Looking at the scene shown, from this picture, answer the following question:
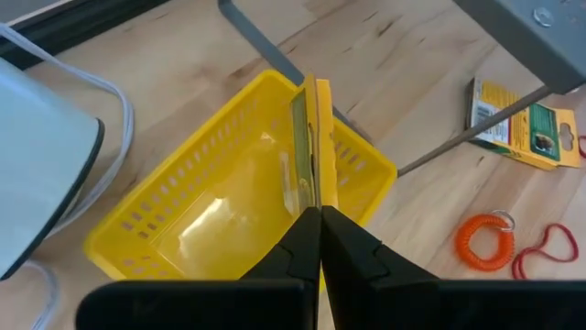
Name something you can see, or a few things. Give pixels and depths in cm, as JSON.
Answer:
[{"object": "orange coil", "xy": [484, 240], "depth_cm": 25.7}]

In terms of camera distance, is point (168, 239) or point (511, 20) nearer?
point (511, 20)

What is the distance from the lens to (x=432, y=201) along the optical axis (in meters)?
0.259

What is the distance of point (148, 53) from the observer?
25.1 centimetres

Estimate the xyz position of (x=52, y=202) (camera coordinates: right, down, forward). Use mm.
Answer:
(-98, 14, 118)

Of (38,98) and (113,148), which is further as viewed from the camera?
(113,148)

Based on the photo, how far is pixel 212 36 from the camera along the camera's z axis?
0.270 m

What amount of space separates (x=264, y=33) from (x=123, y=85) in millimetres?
134

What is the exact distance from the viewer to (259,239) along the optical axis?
0.217 m

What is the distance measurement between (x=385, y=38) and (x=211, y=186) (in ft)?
0.775

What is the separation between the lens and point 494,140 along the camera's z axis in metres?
0.283

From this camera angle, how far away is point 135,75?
0.242 metres

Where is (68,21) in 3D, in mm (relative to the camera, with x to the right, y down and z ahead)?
(-174, -112, 226)

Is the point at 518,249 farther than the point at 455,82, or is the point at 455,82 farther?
the point at 455,82

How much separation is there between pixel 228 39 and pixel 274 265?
25.7cm

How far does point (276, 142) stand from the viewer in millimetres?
245

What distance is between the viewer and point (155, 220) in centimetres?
19.4

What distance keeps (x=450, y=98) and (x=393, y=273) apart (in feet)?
0.973
